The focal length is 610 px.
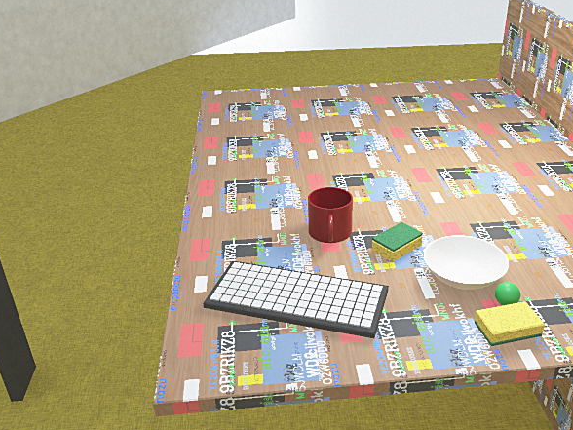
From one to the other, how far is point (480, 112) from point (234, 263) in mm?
1021

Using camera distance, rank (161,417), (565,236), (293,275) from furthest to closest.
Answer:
(161,417)
(565,236)
(293,275)

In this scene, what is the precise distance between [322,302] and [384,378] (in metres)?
0.184

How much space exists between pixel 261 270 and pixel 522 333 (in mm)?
465

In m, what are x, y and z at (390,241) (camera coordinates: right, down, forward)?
(0.201, 0.051, 1.165)

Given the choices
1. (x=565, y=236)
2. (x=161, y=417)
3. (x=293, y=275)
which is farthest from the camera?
(x=161, y=417)

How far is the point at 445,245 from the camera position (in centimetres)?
115.1

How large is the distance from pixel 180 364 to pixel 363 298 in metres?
0.322

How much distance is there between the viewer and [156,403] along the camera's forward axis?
35.06 inches

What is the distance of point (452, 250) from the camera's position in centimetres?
115.2

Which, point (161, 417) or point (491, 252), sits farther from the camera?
point (161, 417)

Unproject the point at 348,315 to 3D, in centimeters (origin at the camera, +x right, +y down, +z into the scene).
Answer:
(10.3, 16.7, 100.8)

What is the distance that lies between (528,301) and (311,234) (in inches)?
17.23

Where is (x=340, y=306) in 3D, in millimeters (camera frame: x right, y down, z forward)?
(92, 156, 1029)

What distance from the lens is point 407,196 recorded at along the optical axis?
1.375m

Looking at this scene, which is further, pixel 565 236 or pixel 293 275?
pixel 565 236

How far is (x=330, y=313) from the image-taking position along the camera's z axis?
1014mm

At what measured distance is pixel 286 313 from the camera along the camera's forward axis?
102.3 centimetres

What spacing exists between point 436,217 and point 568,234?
270 millimetres

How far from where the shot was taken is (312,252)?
1199 millimetres

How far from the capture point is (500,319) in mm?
968

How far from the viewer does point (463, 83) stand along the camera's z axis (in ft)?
6.625
